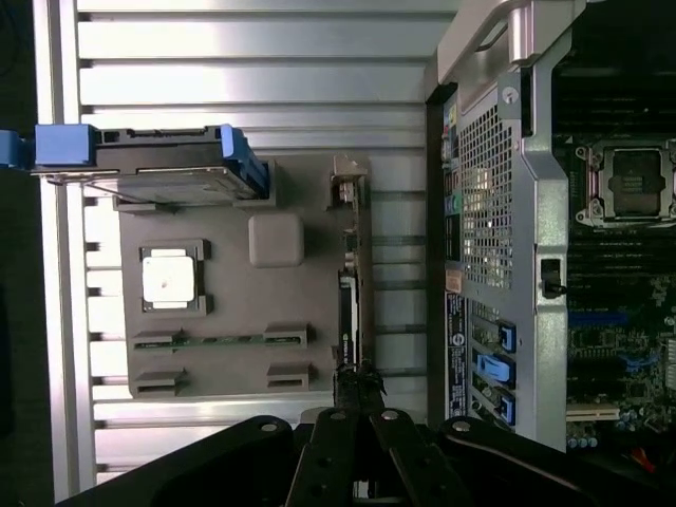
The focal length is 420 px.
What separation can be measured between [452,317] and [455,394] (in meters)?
0.067

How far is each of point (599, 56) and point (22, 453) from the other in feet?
5.480

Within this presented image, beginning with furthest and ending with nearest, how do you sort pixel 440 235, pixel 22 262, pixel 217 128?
pixel 22 262 → pixel 440 235 → pixel 217 128

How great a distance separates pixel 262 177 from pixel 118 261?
160 millimetres

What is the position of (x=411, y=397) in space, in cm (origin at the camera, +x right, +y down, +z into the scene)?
(6.7, 12.6, 37.6)

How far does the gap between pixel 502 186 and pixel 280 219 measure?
131 mm

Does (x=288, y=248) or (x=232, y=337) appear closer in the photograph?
(x=288, y=248)

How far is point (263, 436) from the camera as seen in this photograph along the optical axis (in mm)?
95

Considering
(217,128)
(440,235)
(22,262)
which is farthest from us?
(22,262)

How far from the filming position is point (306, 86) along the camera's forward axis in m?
0.366

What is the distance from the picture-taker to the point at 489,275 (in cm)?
26.6

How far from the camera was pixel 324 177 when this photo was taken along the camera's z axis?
364mm

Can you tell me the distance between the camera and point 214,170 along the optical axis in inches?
8.49

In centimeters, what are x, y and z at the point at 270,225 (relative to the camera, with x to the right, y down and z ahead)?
(-3.5, -1.8, 22.4)

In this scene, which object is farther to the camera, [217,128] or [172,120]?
[172,120]

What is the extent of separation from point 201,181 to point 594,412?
36.4 centimetres

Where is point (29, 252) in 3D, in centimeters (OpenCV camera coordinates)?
(-93.2, -1.6, 124.4)

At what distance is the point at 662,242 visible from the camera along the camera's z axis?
14.15 inches

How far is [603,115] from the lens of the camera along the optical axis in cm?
35.4

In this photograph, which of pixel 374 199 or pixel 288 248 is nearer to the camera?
pixel 288 248

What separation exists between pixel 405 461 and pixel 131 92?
38.8cm

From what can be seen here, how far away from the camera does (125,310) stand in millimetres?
360

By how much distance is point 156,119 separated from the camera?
0.364 m
